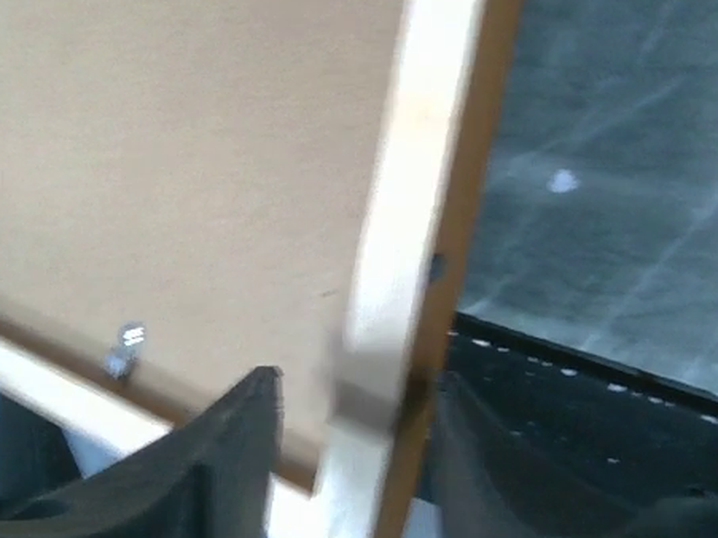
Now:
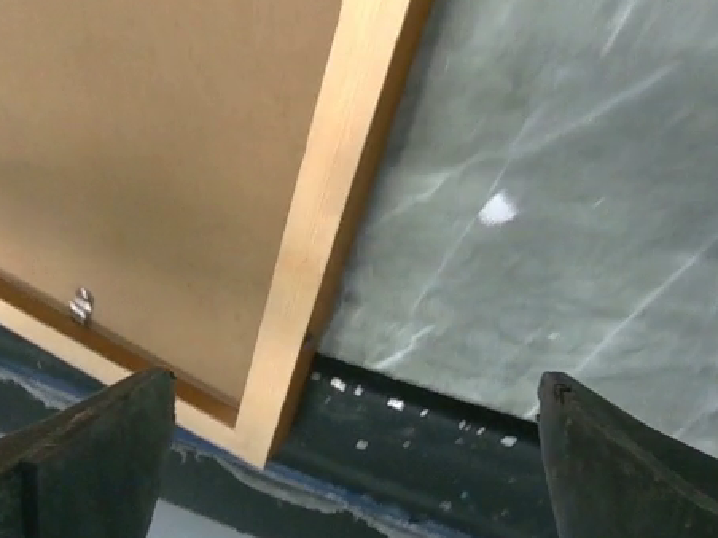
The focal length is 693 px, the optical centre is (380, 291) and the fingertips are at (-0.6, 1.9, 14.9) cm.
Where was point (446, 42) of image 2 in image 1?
[527, 63]
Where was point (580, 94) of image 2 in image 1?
[623, 97]
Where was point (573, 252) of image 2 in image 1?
[618, 212]
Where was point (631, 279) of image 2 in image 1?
[660, 232]
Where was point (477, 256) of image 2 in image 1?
[546, 218]
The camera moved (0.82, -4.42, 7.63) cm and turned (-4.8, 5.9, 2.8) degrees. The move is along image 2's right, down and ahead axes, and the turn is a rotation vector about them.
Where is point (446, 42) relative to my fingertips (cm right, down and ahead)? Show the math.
Match in image 1: (527, 63)
Lens distortion: small
With the camera's turn undone = (527, 63) rotated by (4.8, -5.9, -2.8) degrees = (444, -5)
Disparity in y = -5 − 42 = -47 px
Pixels from centre = -5 − 291 = -296 px
Depth = (focal length × move down − pixels from centre × move ahead) / disparity = (693 × (-4.42) − (-296) × 7.63) / (-47) = (-3063.06 − (-2258.48)) / (-47) = -804.58 / (-47) = 17.1 cm
Right of the camera = (x − centre x) × depth / focal length = (446 − 380) × 17.1 / 693 = 1.6 cm
Down from the camera = (y − centre y) × depth / focal length = (42 − 291) × 17.1 / 693 = -6.1 cm
From the fingertips = (right, down, depth) − fingertips = (1.6, -6.1, 17.1) − (-0.6, 1.9, 14.9) = (2.2, -8.0, 2.2) cm
Between the fingers? no
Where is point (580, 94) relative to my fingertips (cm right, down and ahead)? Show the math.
Match in image 1: (623, 97)
Lens distortion: small
With the camera's turn undone = (623, 97) rotated by (4.8, -5.9, -2.8) degrees = (540, 30)
Disparity in y = 30 − 94 = -64 px
Pixels from centre = 30 − 291 = -261 px
Depth = (focal length × move down − pixels from centre × move ahead) / disparity = (693 × (-4.42) − (-261) × 7.63) / (-64) = (-3063.06 − (-1991.43)) / (-64) = -1071.63 / (-64) = 16.7 cm
Right of the camera = (x − centre x) × depth / focal length = (580 − 380) × 16.7 / 693 = 4.8 cm
Down from the camera = (y − centre y) × depth / focal length = (94 − 291) × 16.7 / 693 = -4.7 cm
From the fingertips = (right, down, depth) − fingertips = (4.8, -4.7, 16.7) − (-0.6, 1.9, 14.9) = (5.4, -6.6, 1.8) cm
Between the fingers? no
